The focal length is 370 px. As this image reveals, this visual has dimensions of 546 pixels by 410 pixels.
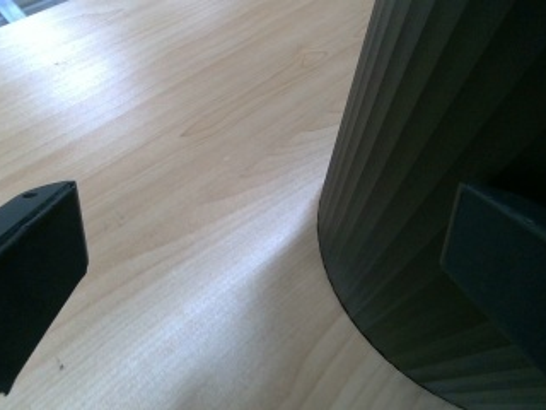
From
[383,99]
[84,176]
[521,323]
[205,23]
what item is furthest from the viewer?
[205,23]

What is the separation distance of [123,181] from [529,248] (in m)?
0.223

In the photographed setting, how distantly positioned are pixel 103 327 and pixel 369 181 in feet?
0.499

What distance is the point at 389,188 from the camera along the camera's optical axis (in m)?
0.129

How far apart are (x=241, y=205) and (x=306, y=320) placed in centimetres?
8.1

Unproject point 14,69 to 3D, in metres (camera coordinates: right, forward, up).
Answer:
(-0.211, 0.284, 0.111)

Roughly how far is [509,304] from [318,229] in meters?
0.156

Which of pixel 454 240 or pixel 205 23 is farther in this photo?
pixel 205 23

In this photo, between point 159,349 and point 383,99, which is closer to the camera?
point 383,99

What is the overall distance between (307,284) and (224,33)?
242 mm

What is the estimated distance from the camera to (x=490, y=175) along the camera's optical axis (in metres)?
0.091

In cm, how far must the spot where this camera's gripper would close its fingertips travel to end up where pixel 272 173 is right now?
14.7

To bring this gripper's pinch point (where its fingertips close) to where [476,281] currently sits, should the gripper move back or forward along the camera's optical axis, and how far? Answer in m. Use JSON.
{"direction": "back", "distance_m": 0.026}

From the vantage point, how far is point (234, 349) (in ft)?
0.624

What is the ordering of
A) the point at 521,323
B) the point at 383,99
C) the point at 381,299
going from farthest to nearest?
the point at 381,299, the point at 383,99, the point at 521,323

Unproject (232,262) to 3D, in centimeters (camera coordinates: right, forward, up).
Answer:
(-2.4, 21.6, -3.3)

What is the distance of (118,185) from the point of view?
0.775 feet

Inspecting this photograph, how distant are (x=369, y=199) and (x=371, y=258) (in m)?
0.031

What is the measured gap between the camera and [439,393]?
186 mm

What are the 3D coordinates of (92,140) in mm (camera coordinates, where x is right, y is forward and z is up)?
(-128, 253, 46)

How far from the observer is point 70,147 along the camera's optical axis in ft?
0.815

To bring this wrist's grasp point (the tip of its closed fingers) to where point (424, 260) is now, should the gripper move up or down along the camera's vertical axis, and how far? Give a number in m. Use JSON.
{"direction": "down", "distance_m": 0.023}

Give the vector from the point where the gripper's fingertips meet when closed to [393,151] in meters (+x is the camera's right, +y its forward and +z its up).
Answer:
(0.041, 0.010, 0.012)

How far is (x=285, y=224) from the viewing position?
234mm

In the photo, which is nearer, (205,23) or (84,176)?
(84,176)

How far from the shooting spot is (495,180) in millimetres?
90

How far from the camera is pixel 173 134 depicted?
26.4 centimetres
